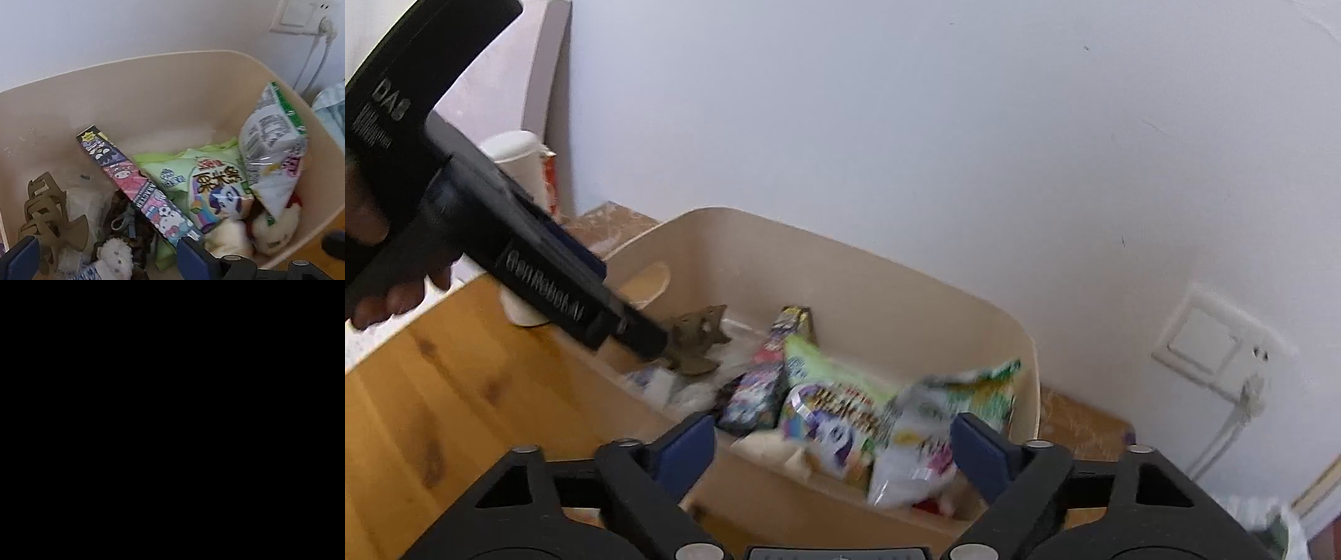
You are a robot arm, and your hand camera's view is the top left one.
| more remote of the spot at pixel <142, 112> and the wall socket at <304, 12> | wall socket at <304, 12> |
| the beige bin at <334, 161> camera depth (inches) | 11 |
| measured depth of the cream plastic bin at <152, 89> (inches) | 13 |
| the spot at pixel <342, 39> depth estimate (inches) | 22 |
